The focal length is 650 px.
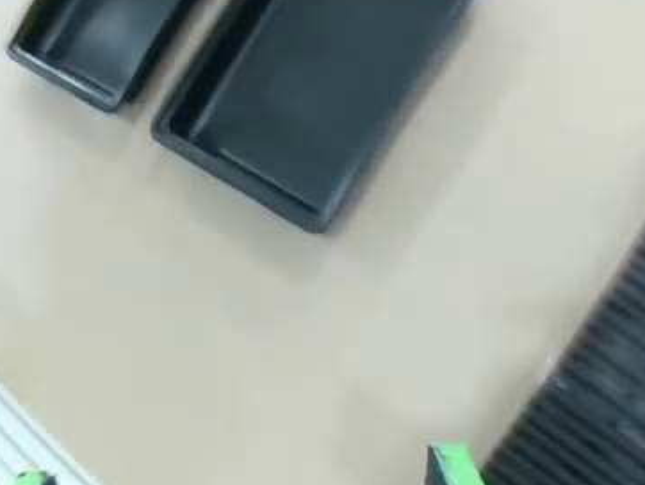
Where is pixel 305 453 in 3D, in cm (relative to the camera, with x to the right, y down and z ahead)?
(-0.9, 12.4, 36.7)

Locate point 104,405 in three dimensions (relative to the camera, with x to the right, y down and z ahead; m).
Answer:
(-0.149, 0.110, 0.414)

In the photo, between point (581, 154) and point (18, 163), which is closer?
point (581, 154)

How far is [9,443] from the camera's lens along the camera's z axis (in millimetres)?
613

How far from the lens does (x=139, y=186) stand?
42.8 centimetres

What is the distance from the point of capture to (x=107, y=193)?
0.436 m

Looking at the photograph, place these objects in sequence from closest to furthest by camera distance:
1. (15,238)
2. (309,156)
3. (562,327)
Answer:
(562,327)
(309,156)
(15,238)

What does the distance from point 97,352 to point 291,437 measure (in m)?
0.152

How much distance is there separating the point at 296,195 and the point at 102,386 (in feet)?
0.613

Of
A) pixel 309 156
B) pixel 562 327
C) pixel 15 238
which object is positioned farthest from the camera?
pixel 15 238

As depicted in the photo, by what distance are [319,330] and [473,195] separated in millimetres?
118

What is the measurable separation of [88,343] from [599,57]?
0.379 metres

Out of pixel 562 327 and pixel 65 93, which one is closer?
pixel 562 327

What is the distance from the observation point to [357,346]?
36.7 cm

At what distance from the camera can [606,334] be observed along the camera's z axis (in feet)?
1.009

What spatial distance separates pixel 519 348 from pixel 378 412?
8.7 centimetres

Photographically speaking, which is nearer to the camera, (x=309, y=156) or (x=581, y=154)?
(x=581, y=154)

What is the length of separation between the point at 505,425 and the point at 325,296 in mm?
127

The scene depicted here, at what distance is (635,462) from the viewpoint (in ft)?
0.962

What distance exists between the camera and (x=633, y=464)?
0.293 metres

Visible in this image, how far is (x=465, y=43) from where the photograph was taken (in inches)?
14.70

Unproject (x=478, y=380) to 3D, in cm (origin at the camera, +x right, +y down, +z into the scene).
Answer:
(8.7, 7.4, 34.4)

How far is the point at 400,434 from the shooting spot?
35.2 centimetres
